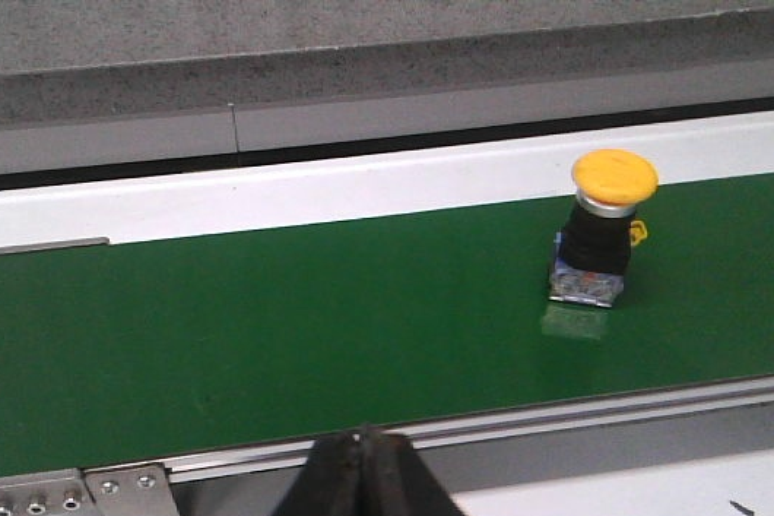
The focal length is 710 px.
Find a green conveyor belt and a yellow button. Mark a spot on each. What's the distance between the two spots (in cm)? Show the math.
Green conveyor belt: pixel (129, 351), depth ~ 35.6 cm
Yellow button: pixel (612, 176), depth ~ 34.0 cm
Gap in the image plane ~ 24.8 cm
Depth gap = 35.6 - 34.0 = 1.6 cm
Straight-line distance = sqrt(gap in the image plane**2 + depth gap**2) = sqrt(24.8**2 + 1.6**2) = 24.9 cm
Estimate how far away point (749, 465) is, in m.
0.389
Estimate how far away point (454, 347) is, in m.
0.355
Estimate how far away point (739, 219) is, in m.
0.415
